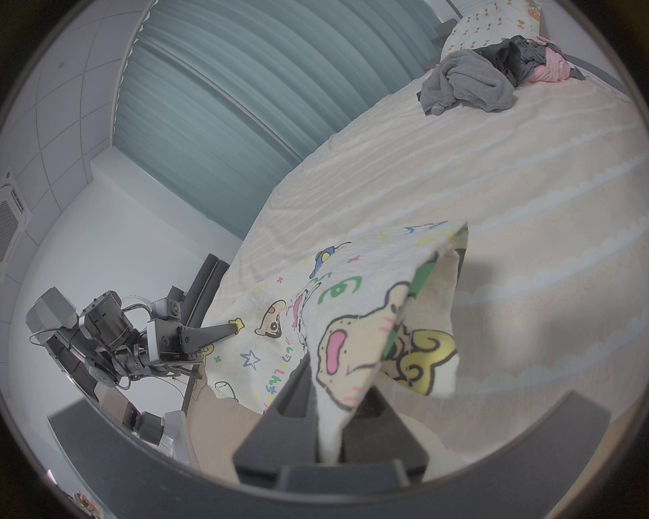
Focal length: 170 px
### From where this photo was taken, how far away is the spot at (196,299)? Measure in feet.
roughly 6.2 feet

### Let me know the depth of the spot at (216,164). Measure in feet.
roughly 5.2 feet

### For this image, determine the depth of the spot at (246,353). Measure in feet.
roughly 0.6 feet

